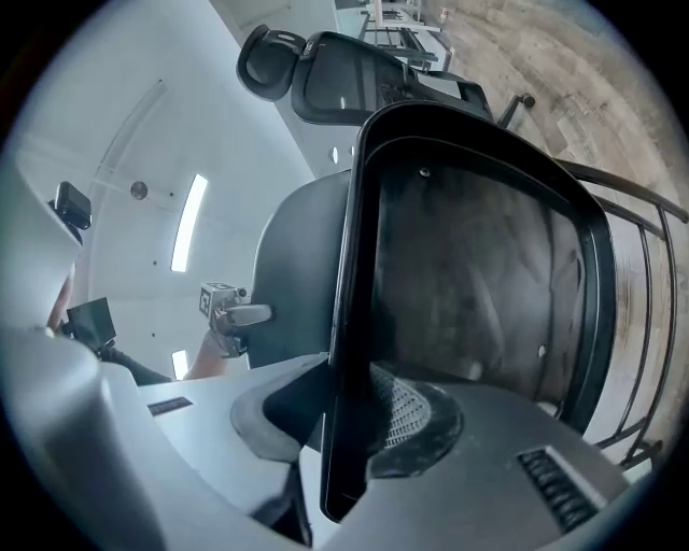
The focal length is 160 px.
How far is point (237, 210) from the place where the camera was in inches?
107.08

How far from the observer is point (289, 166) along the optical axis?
9.416ft

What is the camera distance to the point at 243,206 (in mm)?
2841

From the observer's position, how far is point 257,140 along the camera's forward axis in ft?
6.91

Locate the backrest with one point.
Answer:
[294,269]

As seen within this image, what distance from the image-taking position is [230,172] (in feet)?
7.57
